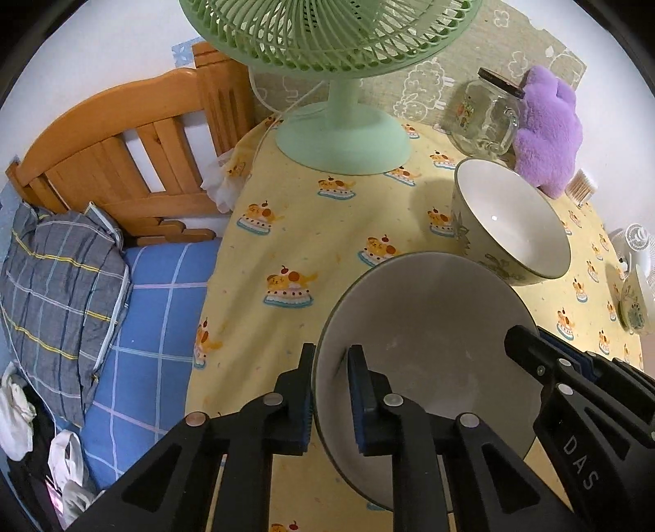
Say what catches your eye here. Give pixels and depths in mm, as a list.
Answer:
- grey bowl [429,327]: 140 mm

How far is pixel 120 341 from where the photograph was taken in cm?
42.8

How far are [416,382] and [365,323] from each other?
5.6cm

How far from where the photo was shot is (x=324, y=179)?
242mm

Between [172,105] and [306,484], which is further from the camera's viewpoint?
[172,105]

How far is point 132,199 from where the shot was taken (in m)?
0.46

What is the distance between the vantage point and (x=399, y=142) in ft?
0.87

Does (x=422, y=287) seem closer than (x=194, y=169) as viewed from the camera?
Yes

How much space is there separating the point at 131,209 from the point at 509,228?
0.78 m

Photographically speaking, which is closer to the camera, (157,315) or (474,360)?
(474,360)

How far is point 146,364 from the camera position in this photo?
41.0 centimetres

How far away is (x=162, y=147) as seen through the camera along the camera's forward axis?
34.9cm

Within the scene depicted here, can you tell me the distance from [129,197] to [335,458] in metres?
0.69

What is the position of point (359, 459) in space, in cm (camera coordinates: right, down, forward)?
(1.2, 7.3, 8.8)

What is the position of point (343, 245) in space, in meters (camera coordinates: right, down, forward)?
(0.011, -0.033, 0.204)

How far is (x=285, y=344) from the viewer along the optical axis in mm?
165

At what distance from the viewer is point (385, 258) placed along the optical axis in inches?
7.98

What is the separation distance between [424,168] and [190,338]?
49.1 centimetres
